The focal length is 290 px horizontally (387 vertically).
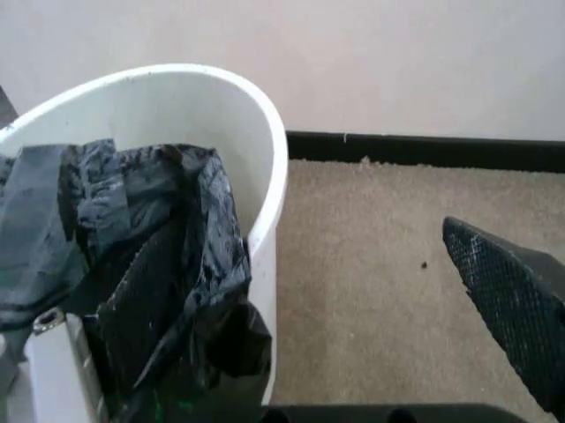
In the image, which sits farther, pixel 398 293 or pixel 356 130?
pixel 356 130

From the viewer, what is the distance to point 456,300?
0.437 meters

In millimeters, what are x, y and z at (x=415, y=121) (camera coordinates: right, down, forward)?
(274, -139, 567)

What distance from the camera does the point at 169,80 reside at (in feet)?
0.998

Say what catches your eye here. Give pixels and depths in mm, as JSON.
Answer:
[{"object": "trash bin", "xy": [256, 177], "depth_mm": 308}]

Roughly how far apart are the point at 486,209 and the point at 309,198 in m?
0.335

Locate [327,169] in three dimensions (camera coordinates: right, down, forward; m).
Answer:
(0.107, -0.072, 0.623)

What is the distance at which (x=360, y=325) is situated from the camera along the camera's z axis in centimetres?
42.4

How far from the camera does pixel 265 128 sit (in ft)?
0.813

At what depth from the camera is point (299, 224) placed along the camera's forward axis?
544 millimetres

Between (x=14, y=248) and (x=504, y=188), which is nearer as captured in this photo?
(x=14, y=248)

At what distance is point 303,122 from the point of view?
60.6 cm

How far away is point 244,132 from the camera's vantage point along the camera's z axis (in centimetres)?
29.4

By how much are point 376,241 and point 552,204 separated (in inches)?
13.77

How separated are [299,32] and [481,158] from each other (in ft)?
1.366

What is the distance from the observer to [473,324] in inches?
16.24

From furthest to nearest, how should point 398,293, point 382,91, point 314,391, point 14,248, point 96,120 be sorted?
1. point 382,91
2. point 398,293
3. point 314,391
4. point 96,120
5. point 14,248

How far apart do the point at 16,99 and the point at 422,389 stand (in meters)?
0.941
